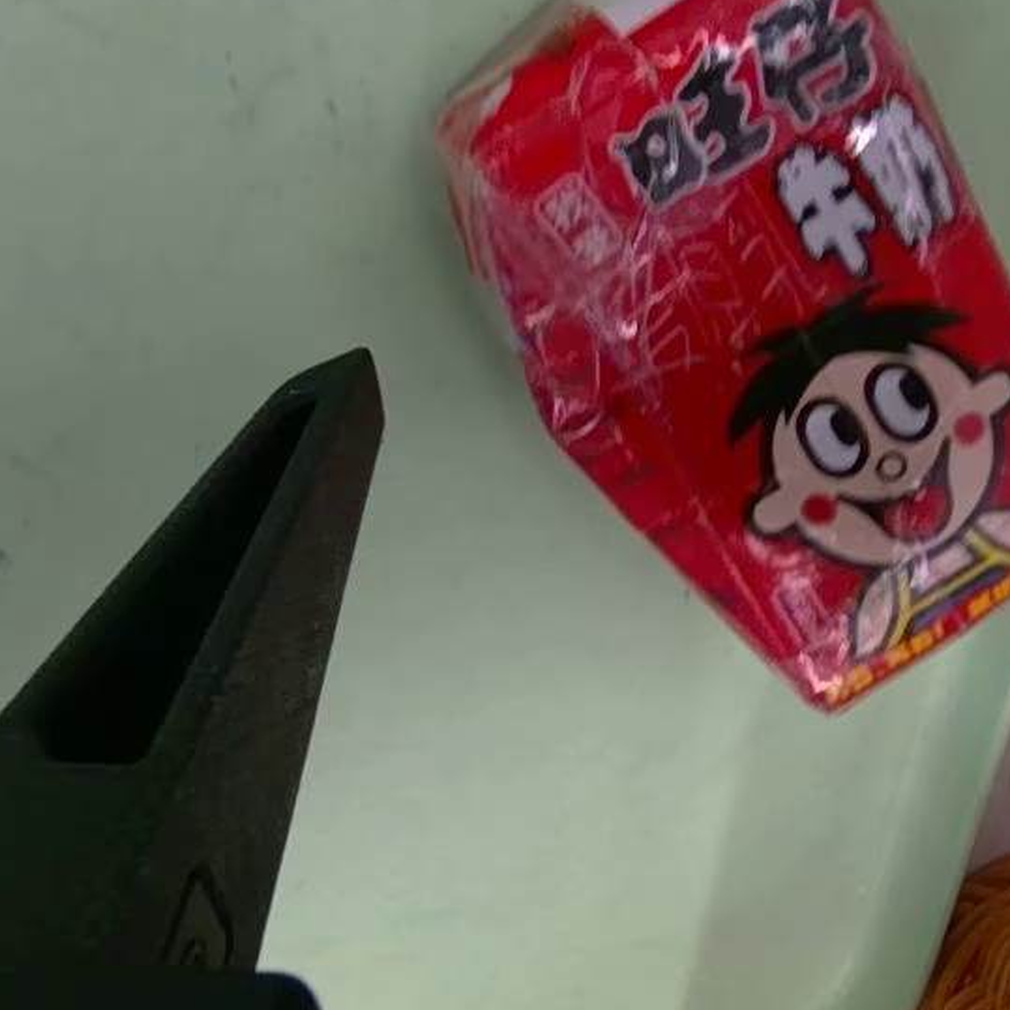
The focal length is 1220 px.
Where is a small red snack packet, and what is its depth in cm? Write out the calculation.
Pixel: (712, 203)
Endpoints: (544, 415), (978, 211)
Apparent size = √((978 - 544)² + (415 - 211)²) = 480 px
Physical size ≈ 5.6 cm
Depth = focal length × physical size / apparent size = 1220 × 5.6 / 480 = 14.2 cm
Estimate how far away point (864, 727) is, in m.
0.205
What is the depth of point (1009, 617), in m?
0.199
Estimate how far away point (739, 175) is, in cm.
13.4
